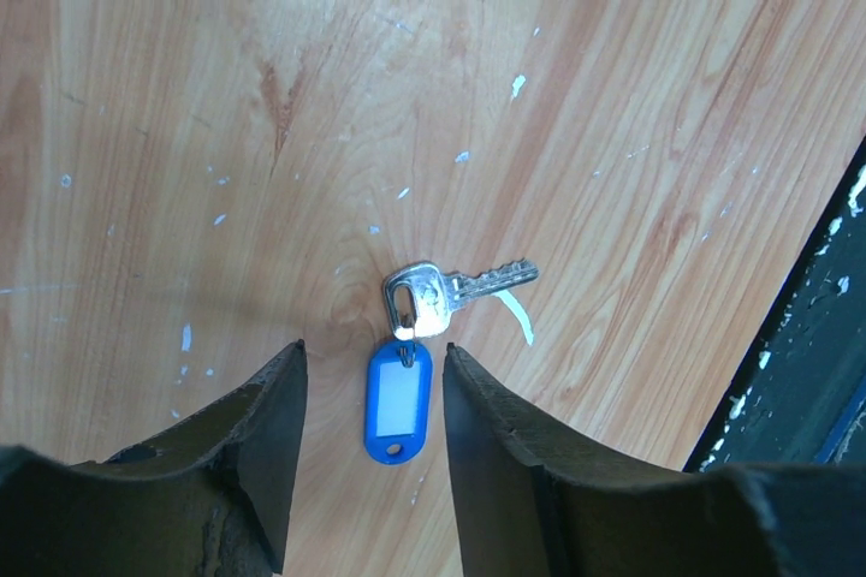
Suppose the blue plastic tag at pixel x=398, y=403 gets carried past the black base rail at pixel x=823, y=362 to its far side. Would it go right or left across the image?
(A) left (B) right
B

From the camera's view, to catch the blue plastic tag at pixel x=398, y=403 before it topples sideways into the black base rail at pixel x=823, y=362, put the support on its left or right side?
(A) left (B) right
B

